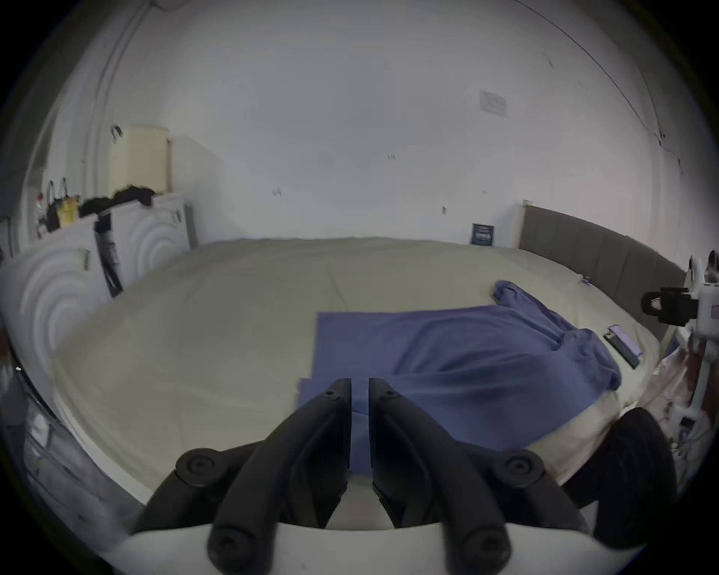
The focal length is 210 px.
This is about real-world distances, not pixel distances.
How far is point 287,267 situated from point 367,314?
1.032 feet

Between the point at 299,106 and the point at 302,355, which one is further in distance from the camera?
the point at 299,106

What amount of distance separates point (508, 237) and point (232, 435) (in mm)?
1751

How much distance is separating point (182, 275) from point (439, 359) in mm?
719

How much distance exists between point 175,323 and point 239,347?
18.9 centimetres

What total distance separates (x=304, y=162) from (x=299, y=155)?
0.05 m

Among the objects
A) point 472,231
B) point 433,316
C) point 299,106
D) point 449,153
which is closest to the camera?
point 433,316

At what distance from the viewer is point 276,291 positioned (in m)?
0.48

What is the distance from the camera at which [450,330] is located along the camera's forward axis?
0.40 m

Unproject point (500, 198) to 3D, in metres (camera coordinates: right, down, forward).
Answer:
(0.955, -0.612, 1.153)

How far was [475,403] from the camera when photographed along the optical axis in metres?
0.25

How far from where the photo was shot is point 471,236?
4.165 feet

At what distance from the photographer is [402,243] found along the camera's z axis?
943mm

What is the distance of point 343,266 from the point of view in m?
0.64

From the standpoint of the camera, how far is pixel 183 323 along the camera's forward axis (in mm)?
337

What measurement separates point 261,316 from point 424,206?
3.611ft

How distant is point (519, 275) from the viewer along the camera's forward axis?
2.343ft

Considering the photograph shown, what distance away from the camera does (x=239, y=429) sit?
7.75 inches

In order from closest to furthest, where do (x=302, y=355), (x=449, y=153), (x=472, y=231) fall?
(x=302, y=355), (x=449, y=153), (x=472, y=231)

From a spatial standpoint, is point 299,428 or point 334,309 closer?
point 299,428

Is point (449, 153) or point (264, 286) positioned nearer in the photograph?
point (264, 286)

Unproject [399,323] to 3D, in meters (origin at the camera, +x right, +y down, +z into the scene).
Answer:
(0.076, 0.069, 0.405)

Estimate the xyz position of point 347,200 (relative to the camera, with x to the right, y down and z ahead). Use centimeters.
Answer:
(-6.9, -48.4, 110.9)
